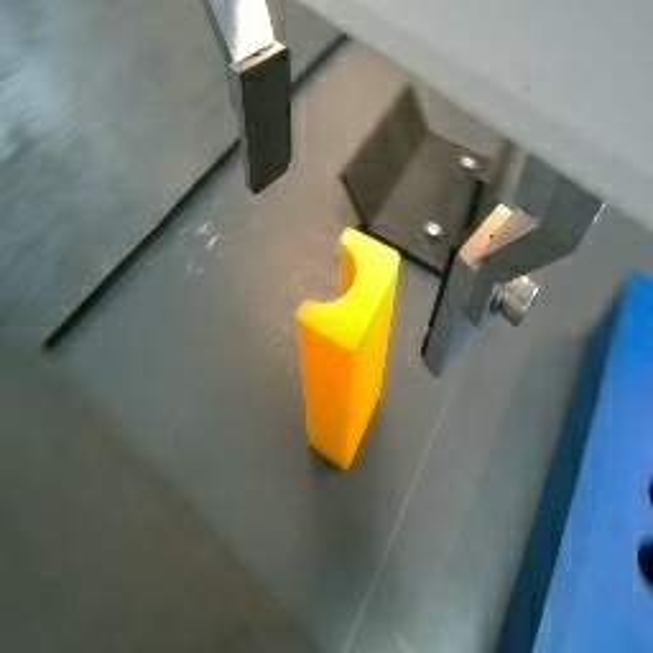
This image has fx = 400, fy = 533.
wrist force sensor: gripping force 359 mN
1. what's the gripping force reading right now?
359 mN
2. Please report the distance between the lens and the dark L-shaped fixture at (424, 174). Answer in a sentence.
The dark L-shaped fixture at (424, 174) has a depth from the camera of 354 mm.
3. Which is farther from the spot the photo was taken from, pixel (427, 593) or pixel (340, 322)? Answer in a sentence.
Between pixel (427, 593) and pixel (340, 322), the greater distance from the camera belongs to pixel (427, 593).
4. What is the distance between the camera and pixel (419, 506)? Answer in a sentence.
From where the picture was taken, pixel (419, 506) is about 234 mm away.
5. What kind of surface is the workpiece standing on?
It's on a flat, dull grey surface with some scuffs and scratches.
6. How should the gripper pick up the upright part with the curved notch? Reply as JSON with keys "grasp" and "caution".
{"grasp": "close the jaws on two opposite flat sides", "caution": "it stands upright on a narrow base, so approach slowly to avoid tipping it"}
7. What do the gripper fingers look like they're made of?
Metal, by the look of it
